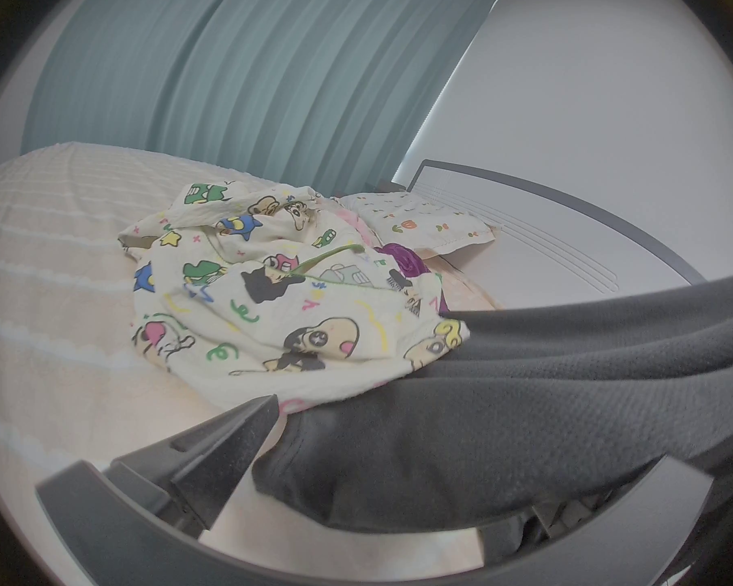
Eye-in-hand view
Distance of the point at 559,244 from the lens?
Answer:
47.8 cm
Please report the distance between the lens and the point at 488,275.
Answer:
68.2 cm
Depth difference? the point at 327,136 vs. the point at 281,370.
Answer:
103.2 cm
